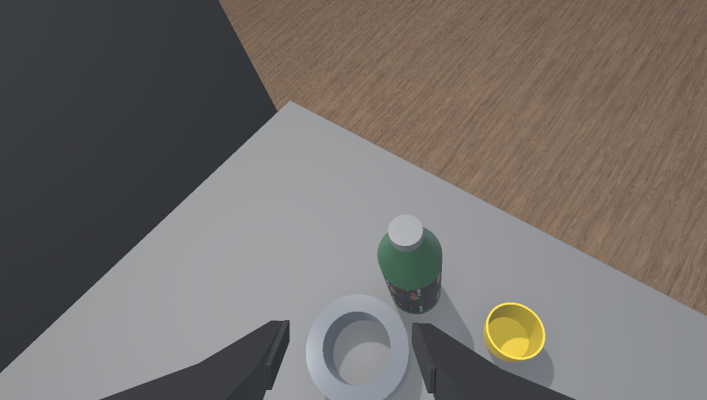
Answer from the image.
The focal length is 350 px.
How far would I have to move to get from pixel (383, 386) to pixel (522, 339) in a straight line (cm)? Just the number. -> 16.8
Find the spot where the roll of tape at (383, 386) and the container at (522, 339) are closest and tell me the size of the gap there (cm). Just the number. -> 8.2
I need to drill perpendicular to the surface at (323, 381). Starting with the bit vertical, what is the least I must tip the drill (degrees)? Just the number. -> 0
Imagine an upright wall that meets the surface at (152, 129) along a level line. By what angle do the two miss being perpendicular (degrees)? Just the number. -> 90
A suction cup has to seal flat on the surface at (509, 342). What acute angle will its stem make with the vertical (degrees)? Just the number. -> 0
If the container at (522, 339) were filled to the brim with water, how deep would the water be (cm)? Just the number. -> 4.8
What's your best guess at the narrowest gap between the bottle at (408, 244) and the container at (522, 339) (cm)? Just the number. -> 5.7
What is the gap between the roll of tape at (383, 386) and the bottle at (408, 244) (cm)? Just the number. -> 1.2
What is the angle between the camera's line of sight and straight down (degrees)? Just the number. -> 33
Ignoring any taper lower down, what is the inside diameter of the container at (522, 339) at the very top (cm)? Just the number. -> 5.2
